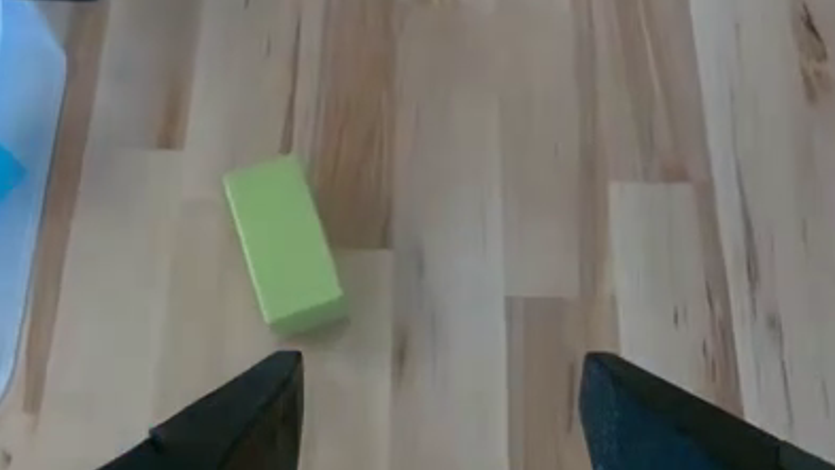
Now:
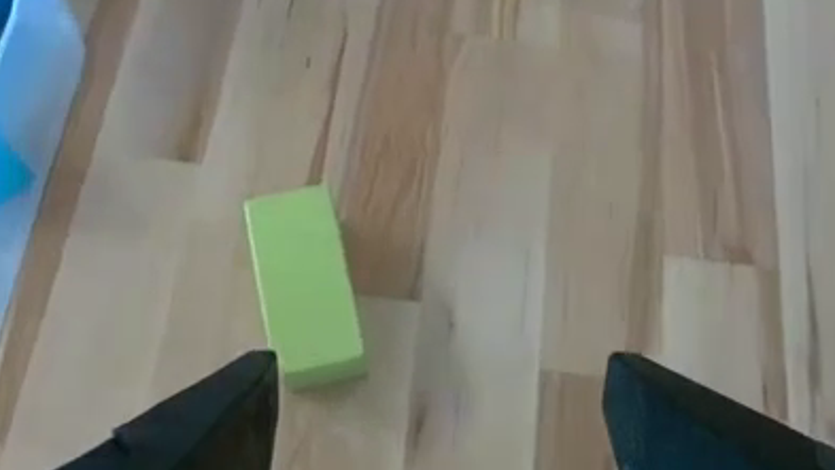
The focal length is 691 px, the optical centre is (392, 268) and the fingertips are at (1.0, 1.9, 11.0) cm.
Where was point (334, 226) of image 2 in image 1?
[307, 191]
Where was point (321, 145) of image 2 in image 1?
[289, 121]
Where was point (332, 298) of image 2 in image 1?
[310, 254]
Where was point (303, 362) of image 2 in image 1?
[288, 310]
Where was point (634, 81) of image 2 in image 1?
[567, 28]
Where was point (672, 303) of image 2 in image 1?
[618, 223]
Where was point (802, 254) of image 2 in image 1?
[733, 167]
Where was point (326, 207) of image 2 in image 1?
[298, 175]
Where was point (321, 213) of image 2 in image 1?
[294, 181]
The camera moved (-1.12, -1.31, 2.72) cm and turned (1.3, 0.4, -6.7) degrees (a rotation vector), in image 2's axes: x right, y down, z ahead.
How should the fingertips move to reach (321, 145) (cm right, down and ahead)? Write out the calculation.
In image 1: (289, 121)
Lens distortion: small
With the camera's turn undone = (289, 121) rotated by (-1.3, -0.4, 6.7) degrees = (301, 126)
Disparity in x = 301 − 321 = -20 px
Pixels from centre = 301 − 392 = -91 px
Depth = (focal length × move right − pixels from centre × move ahead) ÷ disparity = (691 × (-1.12) − (-91) × 2.72) ÷ (-20) = (-773.92 − (-247.52)) ÷ (-20) = -526.4 ÷ (-20) = 26.3 cm
Right of the camera = (x − centre x) × depth ÷ focal length = (321 − 392) × 26.3 ÷ 691 = -2.7 cm
Down from the camera = (y − centre y) × depth ÷ focal length = (145 − 268) × 26.3 ÷ 691 = -4.7 cm
From the fingertips = (right, down, depth) − fingertips = (-2.7, -4.7, 26.3) − (1.0, 1.9, 11.0) = (-3.7, -6.6, 15.3) cm
Is that point where the fingertips would close? no
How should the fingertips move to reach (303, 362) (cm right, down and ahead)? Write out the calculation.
In image 1: (288, 310)
Lens distortion: small
With the camera's turn undone = (288, 310) rotated by (-1.3, -0.4, 6.7) degrees = (278, 313)
Disparity in y = 313 − 362 = -49 px
Pixels from centre = 313 − 268 = 45 px
Depth = (focal length × move down − pixels from centre × move ahead) ÷ disparity = (691 × (-1.31) − 45 × 2.72) ÷ (-49) = (-905.21 − 122.4) ÷ (-49) = -1027.61 ÷ (-49) = 21.0 cm
Right of the camera = (x − centre x) × depth ÷ focal length = (303 − 392) × 21.0 ÷ 691 = -2.7 cm
Down from the camera = (y − centre y) × depth ÷ focal length = (362 − 268) × 21.0 ÷ 691 = 2.9 cm
From the fingertips = (right, down, depth) − fingertips = (-2.7, 2.9, 21.0) − (1.0, 1.9, 11.0) = (-3.7, 1.0, 10.0) cm
Is that point where the fingertips would close? no
